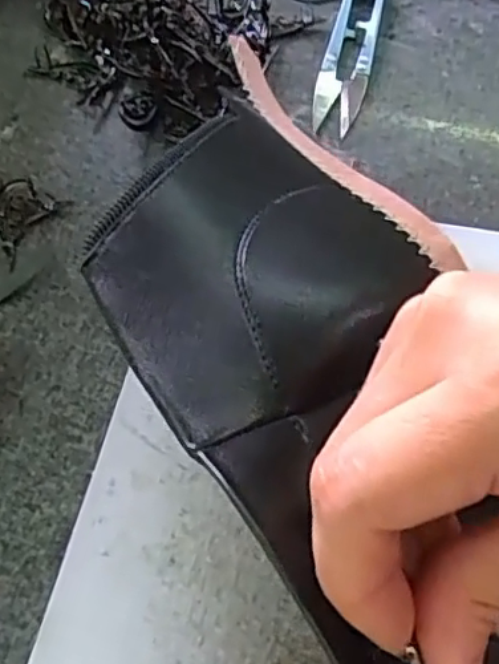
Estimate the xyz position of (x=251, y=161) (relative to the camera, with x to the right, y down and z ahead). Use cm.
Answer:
(0.1, -6.5, 28.1)

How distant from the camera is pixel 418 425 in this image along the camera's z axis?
135 millimetres

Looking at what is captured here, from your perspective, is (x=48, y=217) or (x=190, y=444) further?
(x=48, y=217)

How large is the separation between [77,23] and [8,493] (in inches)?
9.01

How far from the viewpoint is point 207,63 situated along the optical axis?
330 millimetres

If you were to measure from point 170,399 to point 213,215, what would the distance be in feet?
0.317

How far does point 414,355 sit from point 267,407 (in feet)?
0.198

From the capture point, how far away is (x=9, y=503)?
0.877 feet

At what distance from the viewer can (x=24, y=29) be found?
1.254 ft

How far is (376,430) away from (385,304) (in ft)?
0.356

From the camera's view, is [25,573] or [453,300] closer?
[453,300]

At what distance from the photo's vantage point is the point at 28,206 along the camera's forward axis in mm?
320

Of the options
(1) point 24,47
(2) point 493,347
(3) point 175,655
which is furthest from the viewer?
(1) point 24,47

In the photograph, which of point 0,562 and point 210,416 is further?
point 0,562

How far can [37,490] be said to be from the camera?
269mm

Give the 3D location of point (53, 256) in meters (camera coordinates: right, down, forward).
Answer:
(-0.083, -0.032, 0.313)

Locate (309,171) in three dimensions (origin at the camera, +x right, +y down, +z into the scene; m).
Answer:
(0.023, -0.062, 0.286)

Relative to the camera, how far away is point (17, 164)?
0.337 metres

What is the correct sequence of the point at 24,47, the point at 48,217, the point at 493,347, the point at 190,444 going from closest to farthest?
the point at 493,347 → the point at 190,444 → the point at 48,217 → the point at 24,47

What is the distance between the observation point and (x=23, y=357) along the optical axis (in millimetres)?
292

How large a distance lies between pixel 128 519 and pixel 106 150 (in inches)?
6.91

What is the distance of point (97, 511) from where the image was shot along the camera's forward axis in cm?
23.8

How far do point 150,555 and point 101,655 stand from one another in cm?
2.9
